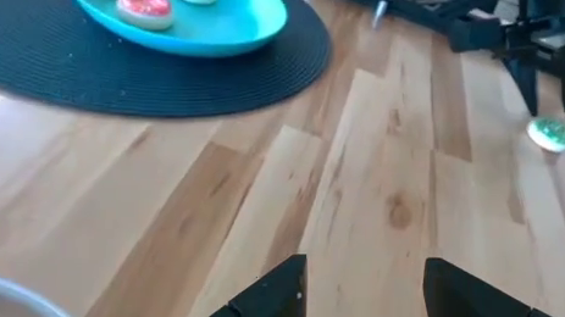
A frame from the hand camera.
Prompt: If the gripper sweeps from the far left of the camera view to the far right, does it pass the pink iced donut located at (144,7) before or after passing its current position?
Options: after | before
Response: before

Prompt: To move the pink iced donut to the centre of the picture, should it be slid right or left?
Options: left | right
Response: right

